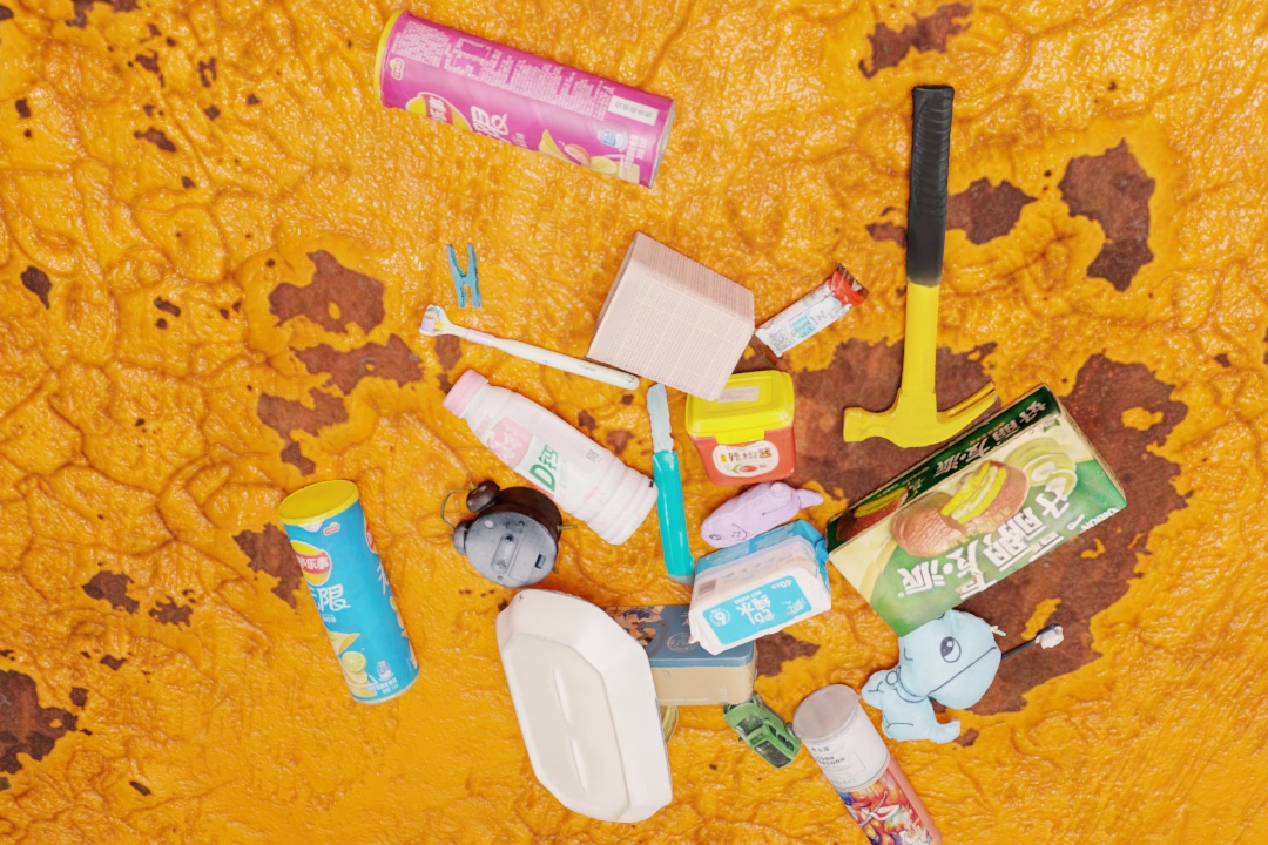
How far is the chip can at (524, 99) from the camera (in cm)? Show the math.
Opposite edges: (377, 53), (665, 148)
Real size parallel to the image plane ≈ 22.5 cm
Size in pixels = √((665 - 377)² + (148 - 53)²) = 303 px
Focal length ≈ 1080 px
Distance = focal length · real size / size in pixels = 1080 · 22.5 / 303 = 80.2 cm
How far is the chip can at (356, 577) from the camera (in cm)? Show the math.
Opposite edges: (311, 484), (396, 696)
Real size parallel to the image plane ≈ 21.5 cm
Size in pixels = √((396 - 311)² + (696 - 484)²) = 228 px
Distance = focal length · real size / size in pixels = 1080 · 21.5 / 228 = 101.8 cm
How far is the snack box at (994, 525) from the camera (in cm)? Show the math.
Opposite edges: (856, 590), (1089, 442)
Real size parallel to the image plane ≈ 24.3 cm
Size in pixels = √((1089 - 856)² + (590 - 442)²) = 276 px
Distance = focal length · real size / size in pixels = 1080 · 24.3 / 276 = 95.1 cm
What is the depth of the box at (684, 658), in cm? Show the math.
Opposite edges: (605, 608), (751, 697)
Real size parallel to the image plane ≈ 16.1 cm
Size in pixels = √((751 - 605)² + (697 - 608)²) = 171 px
Distance = focal length · real size / size in pixels = 1080 · 16.1 / 171 = 101.7 cm
